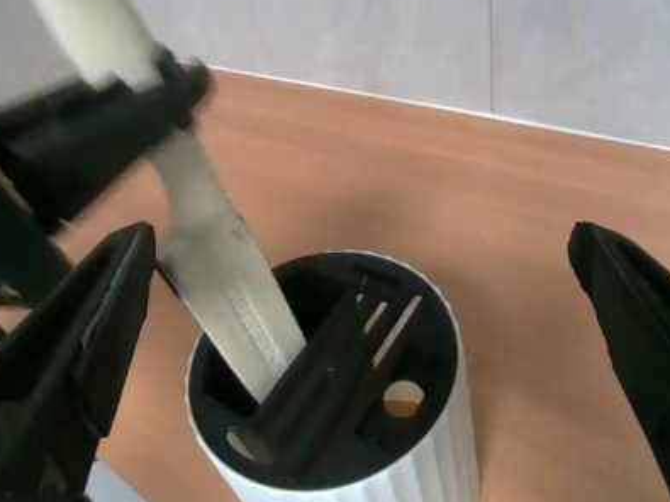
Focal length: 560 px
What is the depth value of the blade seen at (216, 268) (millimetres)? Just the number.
251
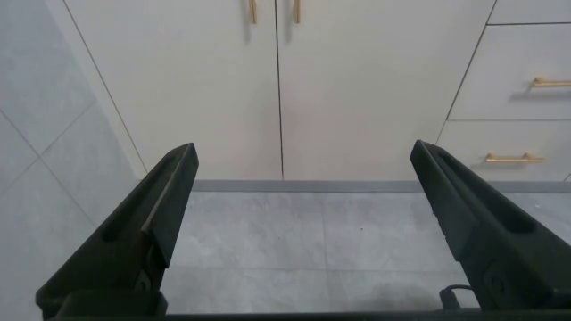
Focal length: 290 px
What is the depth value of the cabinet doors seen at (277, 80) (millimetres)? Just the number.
662
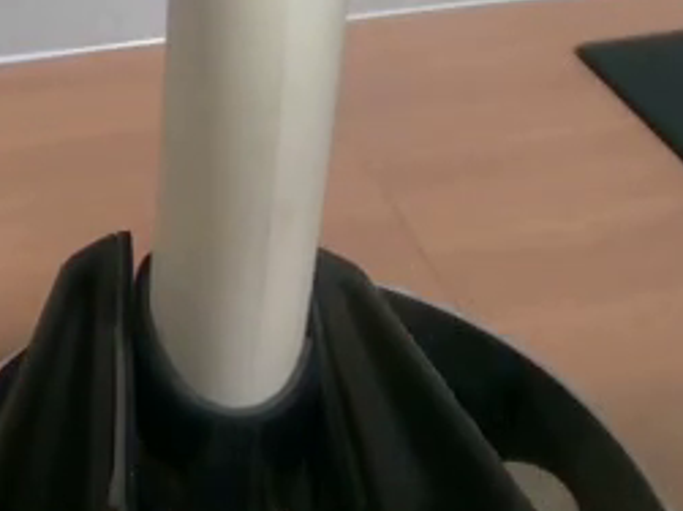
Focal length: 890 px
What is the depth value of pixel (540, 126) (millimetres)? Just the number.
580
